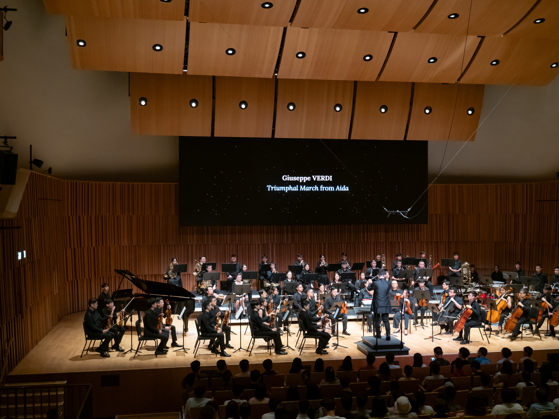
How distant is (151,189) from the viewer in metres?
13.9

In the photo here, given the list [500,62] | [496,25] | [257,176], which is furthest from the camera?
[257,176]

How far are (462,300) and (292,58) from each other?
6445 mm

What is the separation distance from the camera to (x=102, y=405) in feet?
27.1

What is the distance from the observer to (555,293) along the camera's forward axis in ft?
38.9

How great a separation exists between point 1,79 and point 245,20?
18.9 feet

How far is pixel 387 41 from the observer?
1088cm

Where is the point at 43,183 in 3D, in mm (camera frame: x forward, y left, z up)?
(10950, 4955, 551)

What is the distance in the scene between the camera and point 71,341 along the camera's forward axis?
10.3 m

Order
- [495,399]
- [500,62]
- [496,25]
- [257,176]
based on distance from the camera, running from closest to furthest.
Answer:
[495,399] → [496,25] → [500,62] → [257,176]

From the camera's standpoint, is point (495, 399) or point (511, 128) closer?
point (495, 399)

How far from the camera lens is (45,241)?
11.0 m

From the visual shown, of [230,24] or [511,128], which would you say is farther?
[511,128]

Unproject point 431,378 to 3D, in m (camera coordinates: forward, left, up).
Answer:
(6.54, -1.92, -2.14)

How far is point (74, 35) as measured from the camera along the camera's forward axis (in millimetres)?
10113

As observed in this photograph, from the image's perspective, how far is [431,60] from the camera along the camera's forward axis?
11.4m

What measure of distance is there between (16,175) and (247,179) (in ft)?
19.1

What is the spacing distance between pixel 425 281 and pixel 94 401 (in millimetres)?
7908

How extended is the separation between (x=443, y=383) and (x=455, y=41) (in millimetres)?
7549

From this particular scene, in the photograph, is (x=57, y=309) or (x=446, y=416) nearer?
(x=446, y=416)

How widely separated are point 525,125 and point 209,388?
41.3 ft

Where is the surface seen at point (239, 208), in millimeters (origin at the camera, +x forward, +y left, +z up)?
(13791, 1053, 34)

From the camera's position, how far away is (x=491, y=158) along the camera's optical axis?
15.8m
